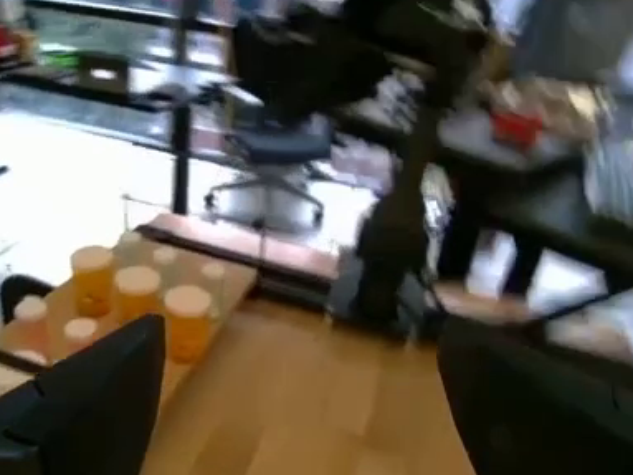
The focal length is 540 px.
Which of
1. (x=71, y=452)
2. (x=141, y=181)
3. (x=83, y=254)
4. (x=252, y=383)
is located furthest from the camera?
(x=141, y=181)

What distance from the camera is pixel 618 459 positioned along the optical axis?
0.209ft

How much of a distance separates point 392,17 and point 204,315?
300 millimetres

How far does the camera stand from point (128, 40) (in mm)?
3383

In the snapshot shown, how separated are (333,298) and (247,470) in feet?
0.942

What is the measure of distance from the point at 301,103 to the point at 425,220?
0.290 metres

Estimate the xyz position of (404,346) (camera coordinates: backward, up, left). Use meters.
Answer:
(-0.684, -0.137, -0.108)

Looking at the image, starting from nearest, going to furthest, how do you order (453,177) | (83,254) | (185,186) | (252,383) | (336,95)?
(336,95) < (83,254) < (252,383) < (453,177) < (185,186)

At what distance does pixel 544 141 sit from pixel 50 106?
3.412 m

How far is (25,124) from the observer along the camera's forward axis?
12.112 ft

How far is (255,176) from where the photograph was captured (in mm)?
3109

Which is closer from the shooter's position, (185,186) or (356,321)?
(356,321)

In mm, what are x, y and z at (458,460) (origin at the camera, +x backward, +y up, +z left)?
(-531, -217, -137)

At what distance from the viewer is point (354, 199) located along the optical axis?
331.7cm

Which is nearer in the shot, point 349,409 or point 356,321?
point 349,409

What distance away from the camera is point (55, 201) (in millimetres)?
2735

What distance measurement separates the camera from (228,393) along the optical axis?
0.556m

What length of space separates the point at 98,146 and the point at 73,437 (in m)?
3.883

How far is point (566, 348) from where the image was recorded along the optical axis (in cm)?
70.9

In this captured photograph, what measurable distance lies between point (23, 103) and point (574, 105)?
139.97 inches

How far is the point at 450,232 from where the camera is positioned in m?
1.067

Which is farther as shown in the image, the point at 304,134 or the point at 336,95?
the point at 304,134

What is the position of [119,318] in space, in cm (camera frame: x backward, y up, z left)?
(-53.2, -8.4, 20.3)
